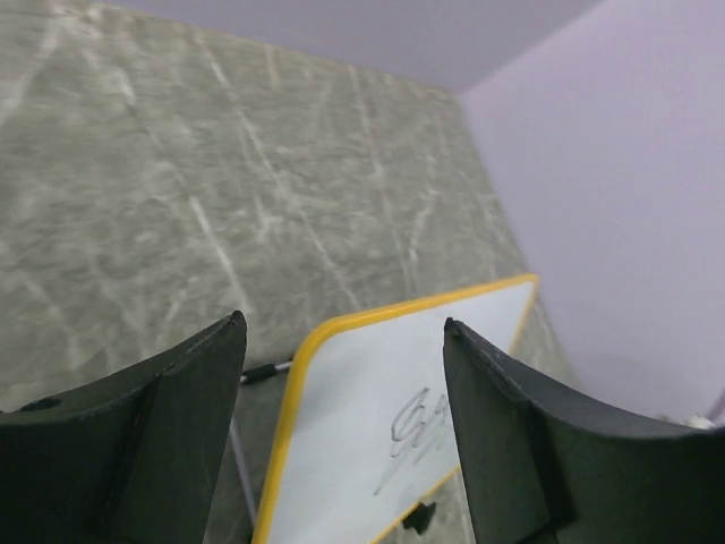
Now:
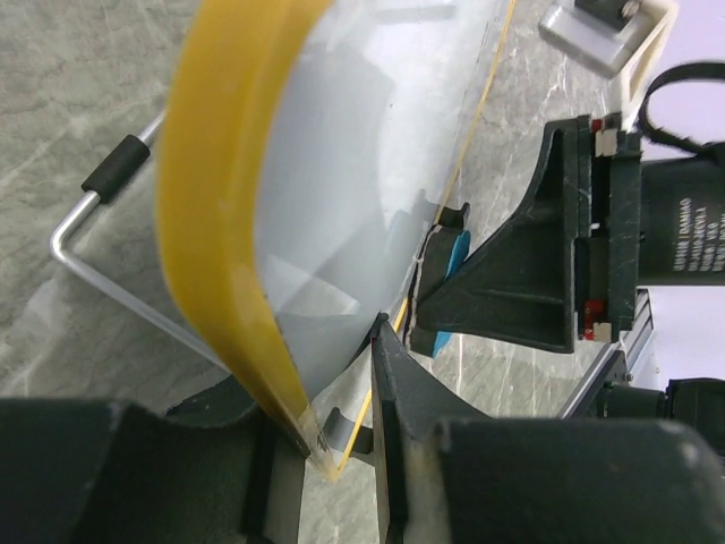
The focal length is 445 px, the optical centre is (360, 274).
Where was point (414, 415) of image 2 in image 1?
on the gripper
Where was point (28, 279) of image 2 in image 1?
out of view
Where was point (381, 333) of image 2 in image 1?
on the gripper
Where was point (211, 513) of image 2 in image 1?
on the gripper
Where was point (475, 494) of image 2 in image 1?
on the gripper
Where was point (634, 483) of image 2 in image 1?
on the gripper
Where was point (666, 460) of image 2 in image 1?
on the gripper
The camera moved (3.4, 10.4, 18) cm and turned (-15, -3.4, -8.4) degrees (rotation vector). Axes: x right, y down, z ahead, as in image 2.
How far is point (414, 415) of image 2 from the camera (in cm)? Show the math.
In image 1: it moves with the camera, so can't triangulate
Estimated depth ≈ 7.1 cm
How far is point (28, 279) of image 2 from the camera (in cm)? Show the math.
In image 1: out of view, so can't triangulate
Estimated depth ≈ 14.7 cm
